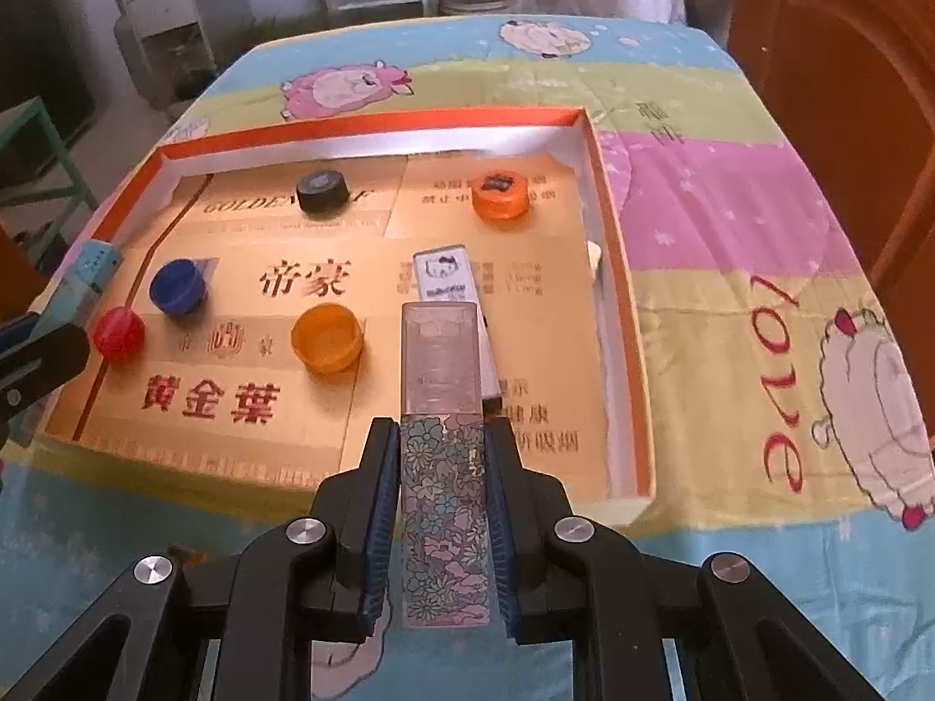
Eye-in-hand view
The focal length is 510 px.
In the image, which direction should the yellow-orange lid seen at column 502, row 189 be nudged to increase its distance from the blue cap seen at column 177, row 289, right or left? right
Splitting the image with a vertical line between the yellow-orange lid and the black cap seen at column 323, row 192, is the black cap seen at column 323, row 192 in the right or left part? left
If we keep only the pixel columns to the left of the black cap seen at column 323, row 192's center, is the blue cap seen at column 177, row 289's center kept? yes
